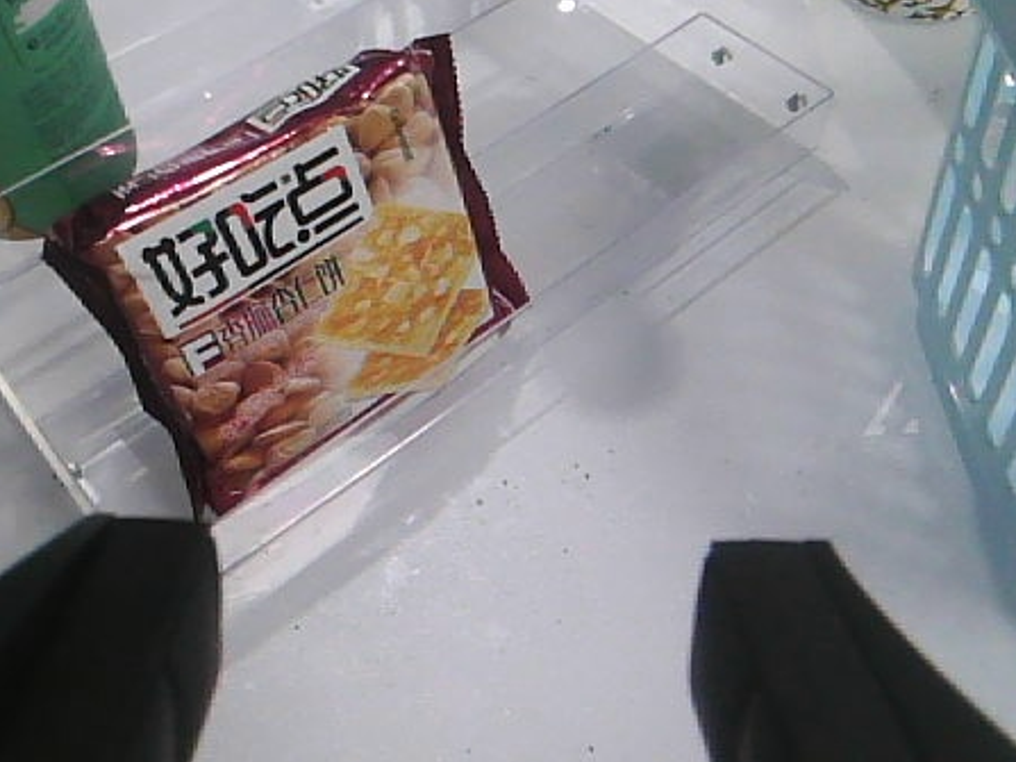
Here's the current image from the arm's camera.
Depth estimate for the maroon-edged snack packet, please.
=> In this image, the depth of the maroon-edged snack packet is roughly 357 mm.
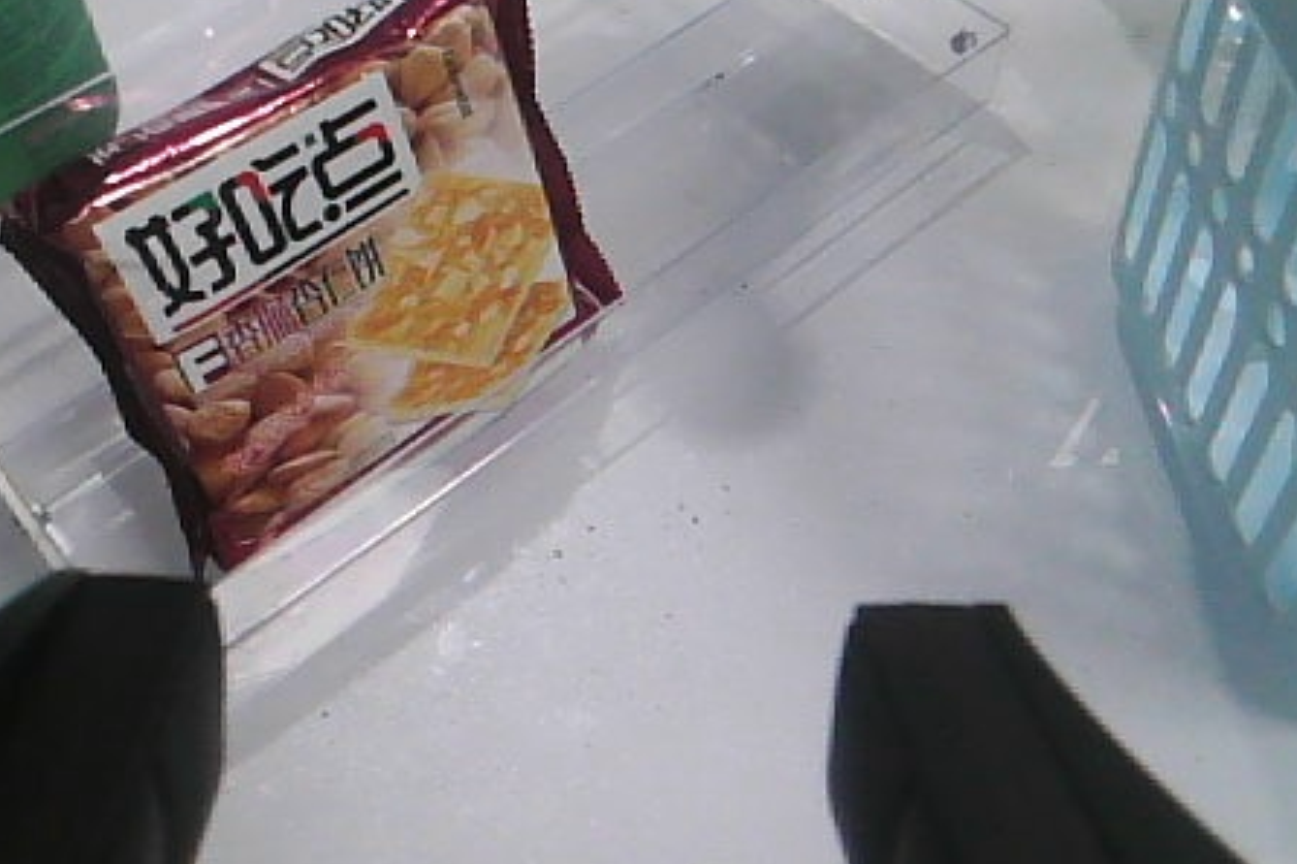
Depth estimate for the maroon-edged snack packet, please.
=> In this image, the depth of the maroon-edged snack packet is roughly 357 mm.
